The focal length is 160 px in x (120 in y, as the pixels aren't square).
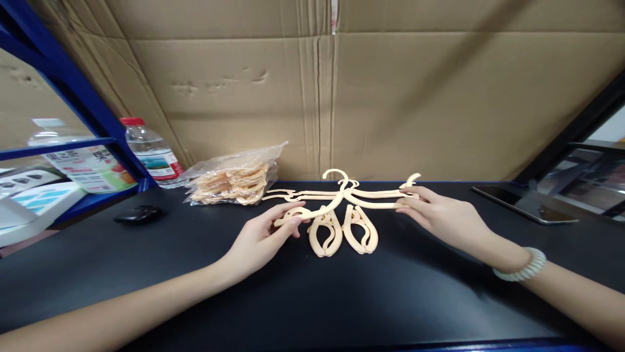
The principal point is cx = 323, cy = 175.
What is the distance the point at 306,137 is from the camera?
423 millimetres

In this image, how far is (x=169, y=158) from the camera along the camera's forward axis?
39.1 cm

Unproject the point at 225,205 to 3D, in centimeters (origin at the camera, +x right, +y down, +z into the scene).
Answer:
(-22.6, 9.1, 35.8)

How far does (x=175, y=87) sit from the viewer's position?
0.36 metres

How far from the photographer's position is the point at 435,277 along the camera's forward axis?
0.696 ft

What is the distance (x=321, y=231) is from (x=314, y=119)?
0.34 metres

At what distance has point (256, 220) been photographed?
0.20m

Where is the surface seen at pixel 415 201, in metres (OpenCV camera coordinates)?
(0.145, 0.054, 0.247)

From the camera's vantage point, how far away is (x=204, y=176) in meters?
0.32

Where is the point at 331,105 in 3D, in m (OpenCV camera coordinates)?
(0.018, -0.217, 0.363)

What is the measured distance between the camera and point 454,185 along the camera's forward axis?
0.48 m

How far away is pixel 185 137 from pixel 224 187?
235mm

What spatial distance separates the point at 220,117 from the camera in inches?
15.85

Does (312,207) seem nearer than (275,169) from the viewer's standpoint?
Yes

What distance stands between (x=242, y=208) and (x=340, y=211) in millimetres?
218

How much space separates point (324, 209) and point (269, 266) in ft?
0.43

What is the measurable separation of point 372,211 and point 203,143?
1.662 ft

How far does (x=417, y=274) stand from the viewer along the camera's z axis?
0.21 m

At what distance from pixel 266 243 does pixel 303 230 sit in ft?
0.32
